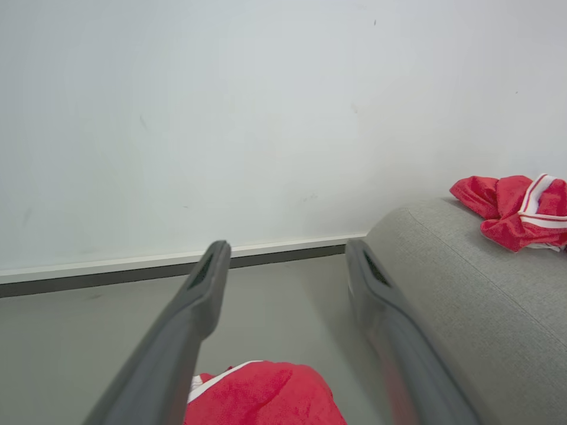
- depth of pixel column 481, row 381: 38.0 centimetres
- depth at pixel column 264, row 39: 50.5 centimetres
- distance from pixel column 481, row 381 to pixel column 389, row 130: 55.8 centimetres
- depth at pixel column 566, row 405: 30.3 centimetres
- proximity winner pixel column 407, row 71 vs pixel column 58, row 234: Pixel column 58, row 234
- pixel column 238, row 276 observed depth: 76.0 centimetres
- range pixel column 58, row 234 to pixel column 264, row 39: 53.1 centimetres
